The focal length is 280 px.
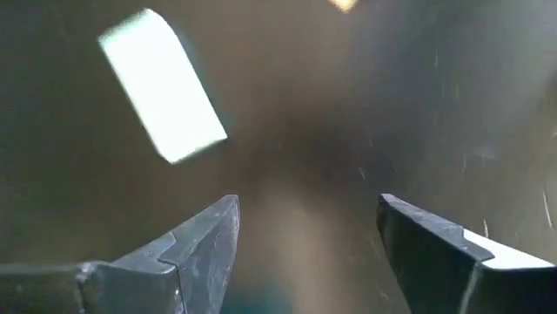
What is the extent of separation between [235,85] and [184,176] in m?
0.06

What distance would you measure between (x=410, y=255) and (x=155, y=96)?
135mm

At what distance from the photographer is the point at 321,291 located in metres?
0.16

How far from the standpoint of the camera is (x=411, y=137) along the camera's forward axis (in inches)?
5.51

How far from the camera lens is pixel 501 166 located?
139mm

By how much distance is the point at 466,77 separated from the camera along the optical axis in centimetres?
13.4

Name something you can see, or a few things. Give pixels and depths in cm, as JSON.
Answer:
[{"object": "pale mint block", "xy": [163, 85], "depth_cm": 14.4}]

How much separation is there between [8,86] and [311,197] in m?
0.17

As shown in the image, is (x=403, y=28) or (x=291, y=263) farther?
(x=291, y=263)

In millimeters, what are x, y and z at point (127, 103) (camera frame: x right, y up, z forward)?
(-81, 29, 147)

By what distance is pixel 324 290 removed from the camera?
6.13 inches

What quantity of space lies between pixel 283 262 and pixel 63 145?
13.6 cm

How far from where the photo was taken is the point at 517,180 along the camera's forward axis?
0.459 feet

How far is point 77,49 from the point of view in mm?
144

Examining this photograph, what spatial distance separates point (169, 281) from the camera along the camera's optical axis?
2.17 inches

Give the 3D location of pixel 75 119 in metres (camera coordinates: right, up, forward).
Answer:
(-0.111, 0.021, 0.150)

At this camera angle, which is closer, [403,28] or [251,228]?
[403,28]
